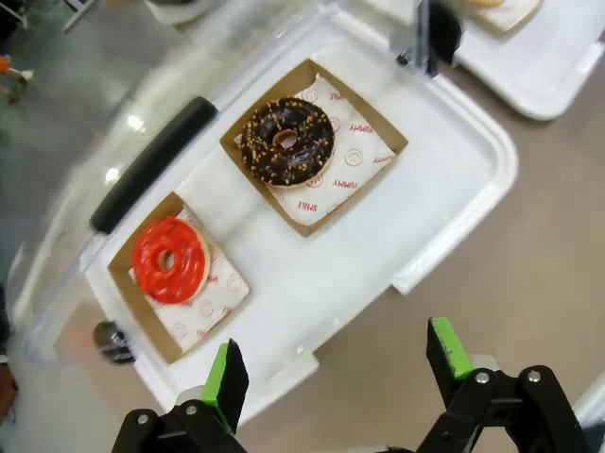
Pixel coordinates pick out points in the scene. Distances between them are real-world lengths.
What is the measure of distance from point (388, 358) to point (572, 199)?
0.831 ft

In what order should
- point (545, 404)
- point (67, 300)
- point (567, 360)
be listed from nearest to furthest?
point (545, 404), point (567, 360), point (67, 300)

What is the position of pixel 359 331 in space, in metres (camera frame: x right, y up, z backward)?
(0.057, -0.097, -0.316)

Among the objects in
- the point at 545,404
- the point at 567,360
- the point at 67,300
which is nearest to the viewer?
the point at 545,404

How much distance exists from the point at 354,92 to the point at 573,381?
381 mm

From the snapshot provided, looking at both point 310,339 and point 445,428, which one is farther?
point 310,339

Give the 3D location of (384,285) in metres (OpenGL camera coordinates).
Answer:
(0.075, -0.050, -0.300)

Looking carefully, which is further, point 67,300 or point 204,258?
point 67,300

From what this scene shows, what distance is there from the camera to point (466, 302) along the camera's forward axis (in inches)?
11.59

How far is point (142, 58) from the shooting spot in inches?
60.11

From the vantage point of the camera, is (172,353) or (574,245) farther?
(172,353)

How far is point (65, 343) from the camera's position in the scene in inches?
15.69

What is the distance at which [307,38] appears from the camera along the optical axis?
360 millimetres

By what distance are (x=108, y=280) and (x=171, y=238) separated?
121mm

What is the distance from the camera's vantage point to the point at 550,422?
0.06 metres

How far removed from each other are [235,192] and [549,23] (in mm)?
446

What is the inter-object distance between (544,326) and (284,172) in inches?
11.85

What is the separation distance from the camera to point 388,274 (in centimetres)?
30.8

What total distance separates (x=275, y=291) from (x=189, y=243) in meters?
0.10

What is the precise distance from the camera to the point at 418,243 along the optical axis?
30.8cm

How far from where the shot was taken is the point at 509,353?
10.89 inches

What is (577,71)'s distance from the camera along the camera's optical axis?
0.894ft

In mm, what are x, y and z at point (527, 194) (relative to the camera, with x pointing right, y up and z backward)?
(227, 36, -289)
